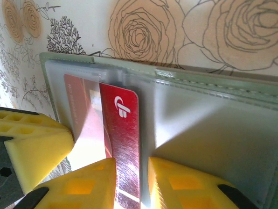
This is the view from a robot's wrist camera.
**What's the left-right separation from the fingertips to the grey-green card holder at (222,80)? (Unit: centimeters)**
right by 2.9 cm

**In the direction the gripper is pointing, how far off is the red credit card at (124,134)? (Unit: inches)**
0.3 in

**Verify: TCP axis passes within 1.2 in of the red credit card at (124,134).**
yes

